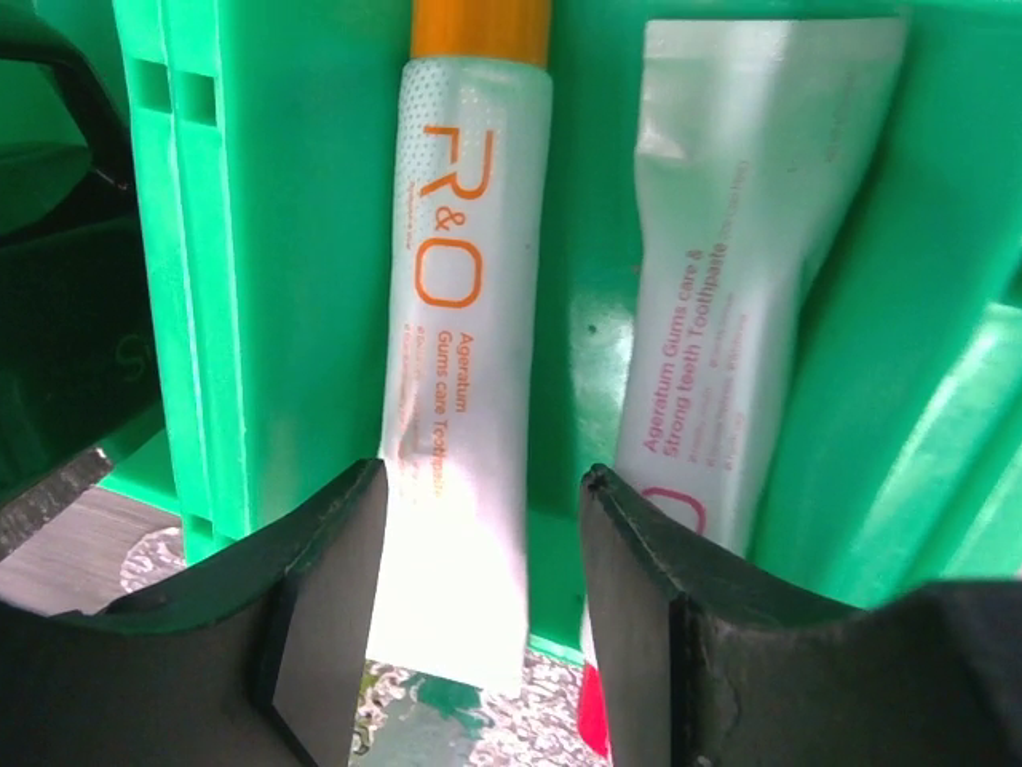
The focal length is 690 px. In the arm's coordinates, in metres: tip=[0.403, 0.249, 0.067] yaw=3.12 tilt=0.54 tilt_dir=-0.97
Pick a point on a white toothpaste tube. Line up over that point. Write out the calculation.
White toothpaste tube: pixel (462, 320)
Where the gripper would land: (477, 476)
Gap right in the image ≈ -0.003 m
Gap up in the image ≈ 0.035 m
Image right, in the arm's axes = (cos(yaw), sin(yaw)) = (cos(3.12), sin(3.12)) = (-1.000, 0.022)
Image up, in the arm's axes = (-sin(yaw), cos(yaw)) = (-0.022, -1.000)
Move = gap right · image right + gap up · image up = -0.003 · (-1.000, 0.022) + 0.035 · (-0.022, -1.000) = (0.002, -0.035) m
New position = tip + move = (0.403, 0.249) + (0.002, -0.035) = (0.405, 0.214) m
Distance to move = √(0.002² + (-0.035)²) = 0.035 m
Already lined up (within 0.02 m)? 0.035 ≥ 0.02, so no
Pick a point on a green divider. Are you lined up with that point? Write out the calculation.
Green divider: pixel (586, 240)
Where the gripper would land: (477, 476)
Gap right in the image ≈ 0.014 m
Gap up in the image ≈ 0.043 m
Image right, in the arm's axes = (cos(yaw), sin(yaw)) = (cos(3.12), sin(3.12)) = (-1.000, 0.022)
Image up, in the arm's axes = (-sin(yaw), cos(yaw)) = (-0.022, -1.000)
Move = gap right · image right + gap up · image up = 0.014 · (-1.000, 0.022) + 0.043 · (-0.022, -1.000) = (-0.015, -0.043) m
New position = tip + move = (0.403, 0.249) + (-0.015, -0.043) = (0.388, 0.206) m
Distance to move = √((-0.015)² + (-0.043)²) = 0.046 m
Lined up (within 0.02 m)? 0.046 ≥ 0.02, so no
